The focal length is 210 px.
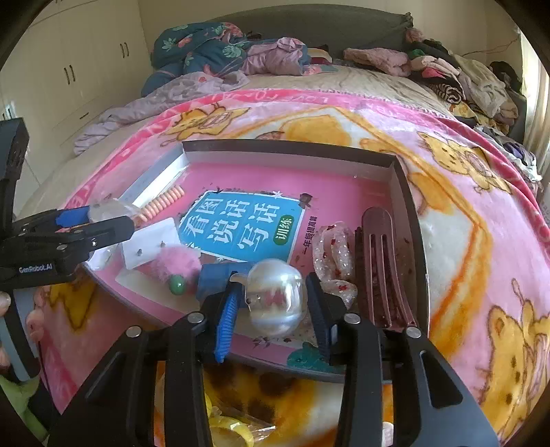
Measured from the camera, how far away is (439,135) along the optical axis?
33.5cm

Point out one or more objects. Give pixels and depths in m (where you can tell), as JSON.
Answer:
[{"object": "white earring card", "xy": [151, 244], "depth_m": 0.182}, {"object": "large pearly white hair clip", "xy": [275, 296], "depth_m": 0.092}, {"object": "clear sequined scrunchie", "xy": [332, 254]}, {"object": "green bead", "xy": [177, 285], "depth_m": 0.139}, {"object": "shallow dark-rimmed box", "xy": [292, 146], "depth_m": 0.247}, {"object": "orange ribbed bracelet", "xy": [162, 203]}]

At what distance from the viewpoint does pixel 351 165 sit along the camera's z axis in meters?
0.234

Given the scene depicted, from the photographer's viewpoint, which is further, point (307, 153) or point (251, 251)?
point (307, 153)

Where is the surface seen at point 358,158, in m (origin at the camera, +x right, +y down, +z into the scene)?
(0.101, -0.079, 0.227)

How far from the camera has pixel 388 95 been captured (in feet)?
1.898

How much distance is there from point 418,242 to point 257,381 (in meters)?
0.151

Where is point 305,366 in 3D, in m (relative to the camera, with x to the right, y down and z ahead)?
(0.021, 0.092, 0.115)

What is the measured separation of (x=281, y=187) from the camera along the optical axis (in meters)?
0.238

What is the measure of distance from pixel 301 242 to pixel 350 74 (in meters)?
1.154

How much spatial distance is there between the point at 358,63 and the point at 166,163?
155.4 centimetres

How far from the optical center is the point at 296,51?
80.2cm

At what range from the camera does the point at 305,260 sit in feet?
0.558

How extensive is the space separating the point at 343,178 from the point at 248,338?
0.202m

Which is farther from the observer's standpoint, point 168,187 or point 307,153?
point 168,187

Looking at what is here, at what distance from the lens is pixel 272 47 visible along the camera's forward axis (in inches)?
33.14

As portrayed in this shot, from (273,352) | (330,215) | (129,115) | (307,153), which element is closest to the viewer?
(273,352)

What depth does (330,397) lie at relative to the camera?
101mm
